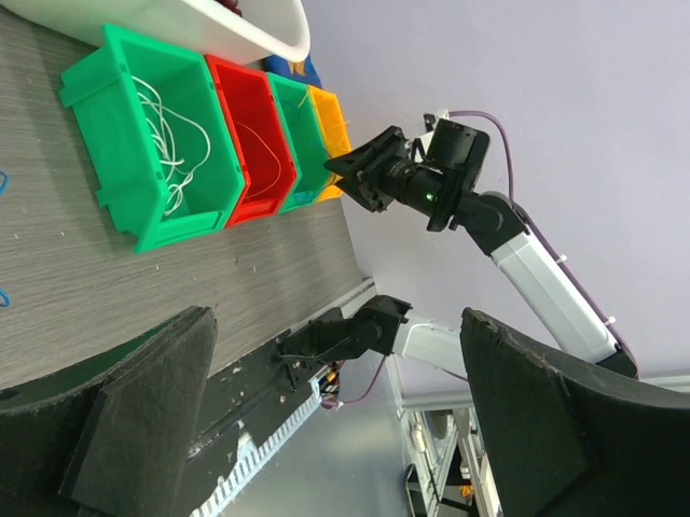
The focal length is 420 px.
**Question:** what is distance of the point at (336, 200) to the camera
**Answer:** I'd say 0.860 meters.

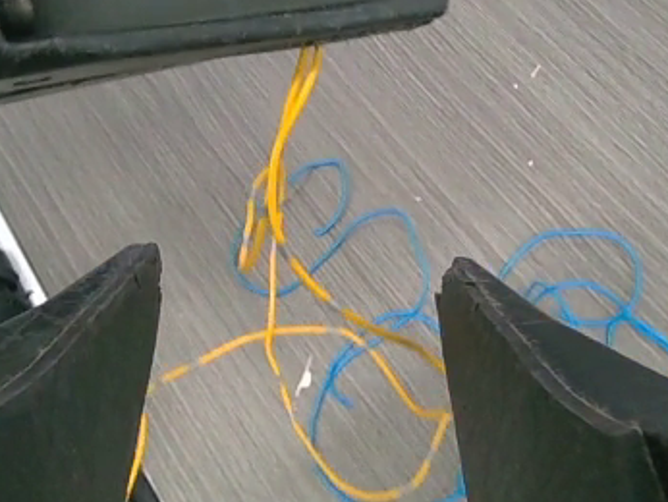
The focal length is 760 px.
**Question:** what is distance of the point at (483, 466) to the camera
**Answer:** I'd say 0.115 meters.

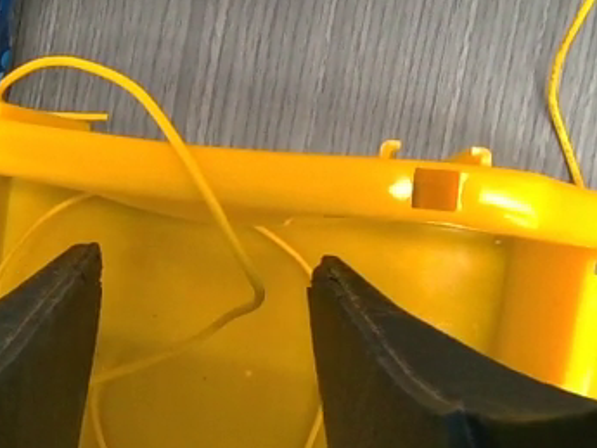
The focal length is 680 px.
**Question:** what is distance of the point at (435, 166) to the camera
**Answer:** I'd say 0.111 meters.

